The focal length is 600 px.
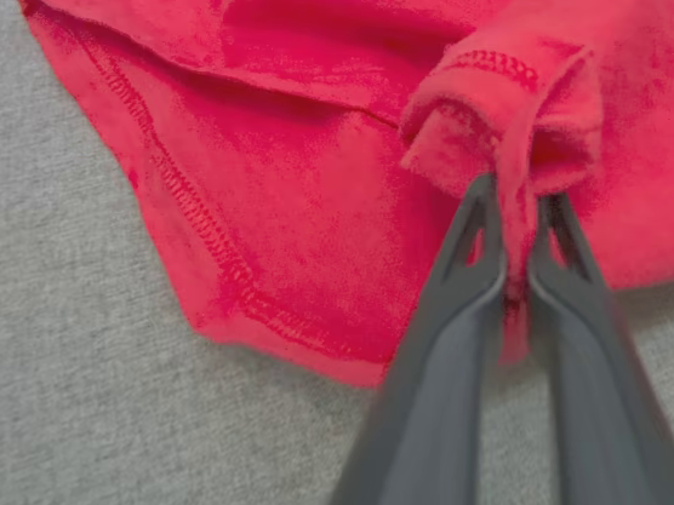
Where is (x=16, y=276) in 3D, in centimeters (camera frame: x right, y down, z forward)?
(-8.5, 0.5, 18.8)

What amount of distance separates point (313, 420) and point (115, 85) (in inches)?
5.11

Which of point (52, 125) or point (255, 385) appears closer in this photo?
point (255, 385)

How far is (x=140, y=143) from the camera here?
200mm

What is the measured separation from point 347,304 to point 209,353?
0.036 meters

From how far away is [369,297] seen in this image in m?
0.167

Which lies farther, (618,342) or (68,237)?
(68,237)

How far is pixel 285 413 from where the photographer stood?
0.161 metres

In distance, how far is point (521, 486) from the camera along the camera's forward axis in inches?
5.76

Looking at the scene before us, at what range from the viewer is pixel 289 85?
19.5cm

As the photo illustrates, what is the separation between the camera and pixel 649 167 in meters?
0.155

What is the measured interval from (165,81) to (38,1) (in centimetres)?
6.7

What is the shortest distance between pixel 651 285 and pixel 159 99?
0.543 ft

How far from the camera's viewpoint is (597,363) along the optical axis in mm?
67

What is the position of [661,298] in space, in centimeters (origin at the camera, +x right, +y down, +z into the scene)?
(9.2, 1.5, 15.7)

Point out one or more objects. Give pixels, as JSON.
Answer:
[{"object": "red cloth", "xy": [508, 109]}]

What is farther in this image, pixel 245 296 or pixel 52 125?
pixel 52 125

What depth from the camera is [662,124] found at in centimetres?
16.0
